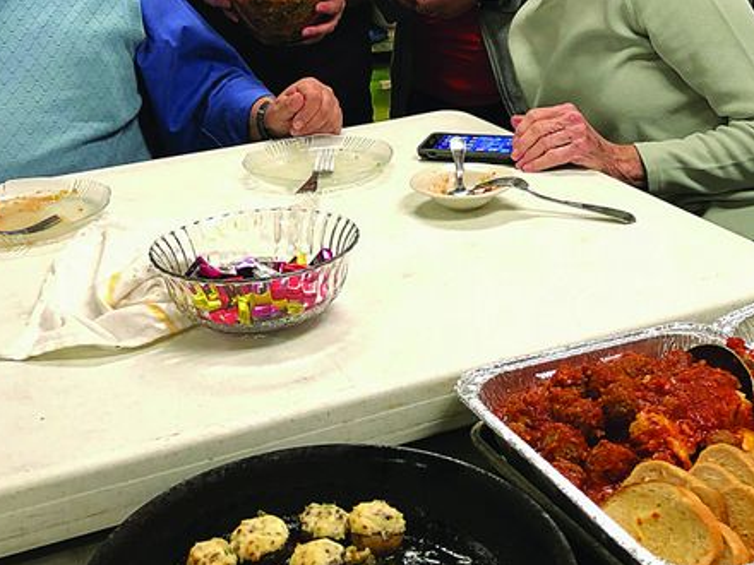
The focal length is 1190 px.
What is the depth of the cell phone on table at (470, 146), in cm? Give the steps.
Endpoints: (417, 147), (512, 151)
Real span ~ 15.5 cm
Apparent span = sqrt((512 - 417)**2 + (151 - 147)**2) = 95 px
Distance from the camera = focal length * real span / apparent span = 1190 * 15.5 / 95 = 194.2 cm
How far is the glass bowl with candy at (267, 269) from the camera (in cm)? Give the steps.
Endpoints: (152, 267), (360, 235)
Real span ~ 24.3 cm
Apparent span = sqrt((360 - 152)**2 + (267 - 235)**2) = 210 px
Distance from the camera = focal length * real span / apparent span = 1190 * 24.3 / 210 = 137.7 cm
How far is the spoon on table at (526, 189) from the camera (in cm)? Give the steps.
Endpoints: (452, 189), (636, 220)
Real span ~ 26.5 cm
Apparent span = sqrt((636 - 452)**2 + (220 - 189)**2) = 187 px
Distance from the camera = focal length * real span / apparent span = 1190 * 26.5 / 187 = 168.6 cm
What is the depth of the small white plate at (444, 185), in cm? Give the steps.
Endpoints: (410, 187), (500, 192)
Real span ~ 13.0 cm
Apparent span = sqrt((500 - 410)**2 + (192 - 187)**2) = 90 px
Distance from the camera = focal length * real span / apparent span = 1190 * 13.0 / 90 = 171.9 cm
